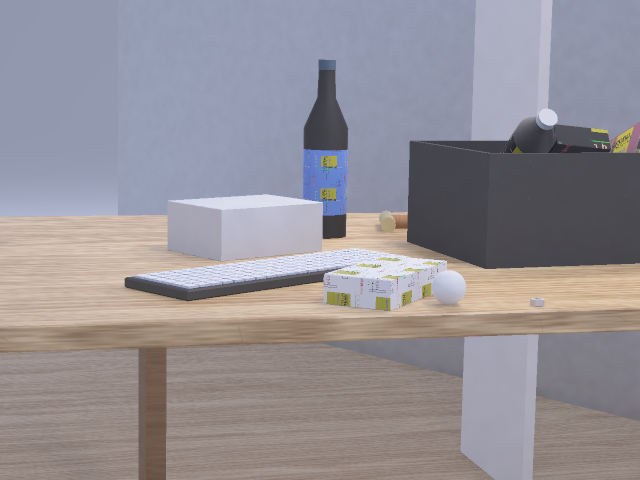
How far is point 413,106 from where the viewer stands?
533.8 cm

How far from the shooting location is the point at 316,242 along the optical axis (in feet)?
6.83

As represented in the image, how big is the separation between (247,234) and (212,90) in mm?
4355

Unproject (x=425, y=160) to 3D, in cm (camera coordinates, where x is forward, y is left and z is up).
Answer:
(214.1, -17.1, 12.9)

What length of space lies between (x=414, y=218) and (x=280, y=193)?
3.80 metres

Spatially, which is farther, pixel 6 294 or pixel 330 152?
pixel 330 152

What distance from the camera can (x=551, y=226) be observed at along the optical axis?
1.97 meters

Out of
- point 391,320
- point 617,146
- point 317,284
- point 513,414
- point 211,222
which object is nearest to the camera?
point 391,320

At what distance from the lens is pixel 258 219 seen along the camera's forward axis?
2002 millimetres

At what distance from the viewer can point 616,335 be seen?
471.0 centimetres

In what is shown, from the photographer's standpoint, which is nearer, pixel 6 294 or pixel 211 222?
pixel 6 294

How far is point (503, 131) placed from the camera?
3.85m

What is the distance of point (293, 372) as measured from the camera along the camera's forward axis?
5294 millimetres

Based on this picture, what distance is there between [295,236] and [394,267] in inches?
15.23

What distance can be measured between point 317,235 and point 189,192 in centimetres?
443.2

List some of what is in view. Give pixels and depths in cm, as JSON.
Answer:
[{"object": "box", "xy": [244, 227], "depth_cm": 198.6}, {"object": "keyboard", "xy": [248, 275], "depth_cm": 174.1}]

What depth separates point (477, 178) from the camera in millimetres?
1961

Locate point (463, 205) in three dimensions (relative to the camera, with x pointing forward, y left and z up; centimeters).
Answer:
(201.0, -21.8, 5.2)
